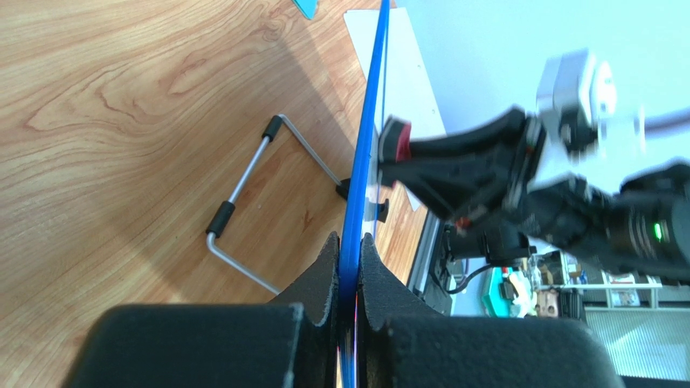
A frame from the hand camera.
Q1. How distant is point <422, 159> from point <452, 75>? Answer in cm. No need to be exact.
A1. 50 centimetres

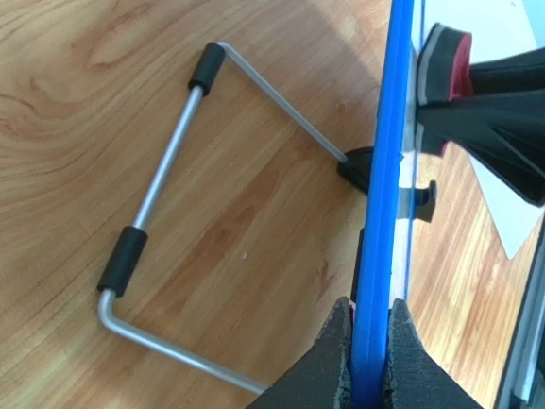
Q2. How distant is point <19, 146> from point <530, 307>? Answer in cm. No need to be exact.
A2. 47 centimetres

